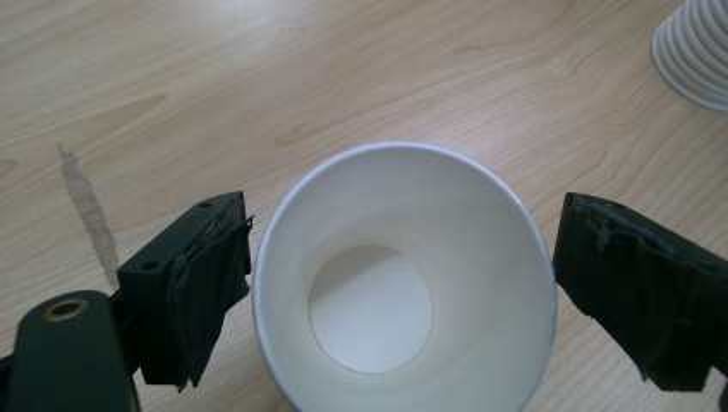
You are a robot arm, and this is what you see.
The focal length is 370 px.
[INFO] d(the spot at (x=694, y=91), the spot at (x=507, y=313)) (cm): 21.7
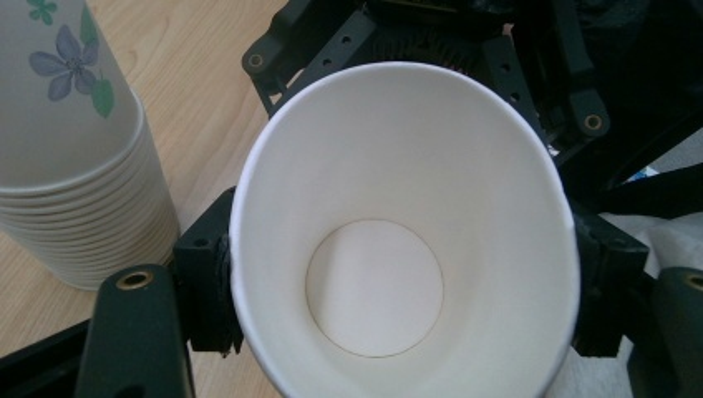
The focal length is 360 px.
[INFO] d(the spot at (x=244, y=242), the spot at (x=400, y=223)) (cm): 6.0
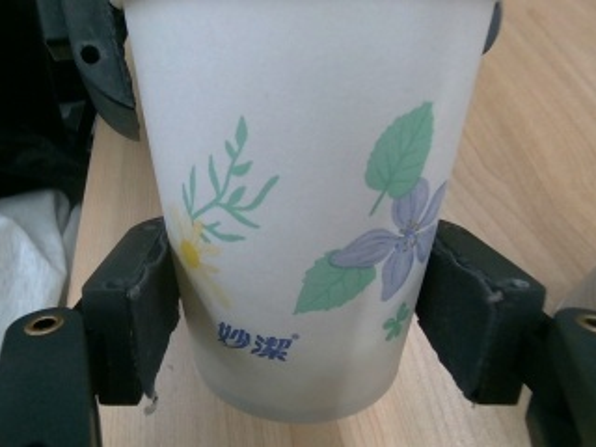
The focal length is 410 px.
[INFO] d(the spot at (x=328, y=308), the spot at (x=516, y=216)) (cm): 18.5
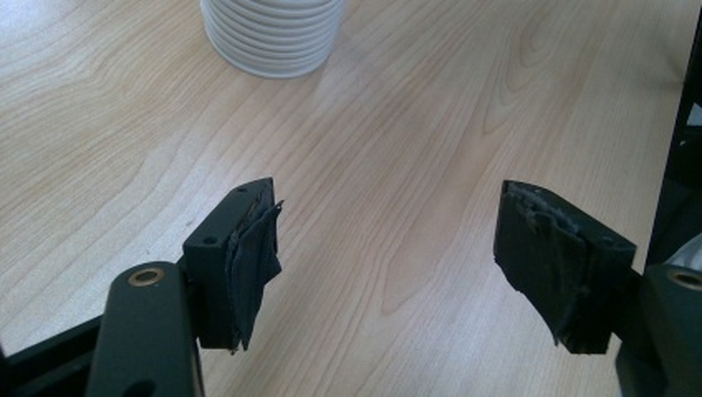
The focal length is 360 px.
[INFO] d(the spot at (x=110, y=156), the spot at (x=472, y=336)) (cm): 18.6
